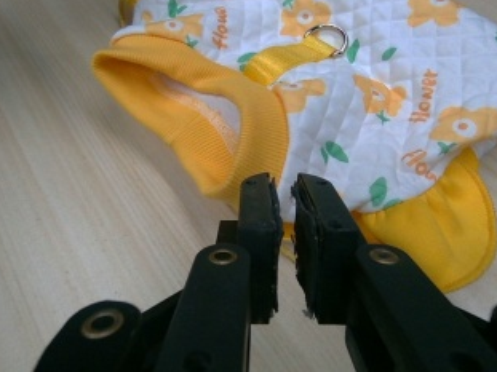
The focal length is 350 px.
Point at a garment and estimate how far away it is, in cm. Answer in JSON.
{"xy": [382, 118], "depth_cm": 16.2}
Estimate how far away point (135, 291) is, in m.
0.156
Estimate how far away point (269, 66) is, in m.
0.172
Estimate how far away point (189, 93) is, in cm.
17.6
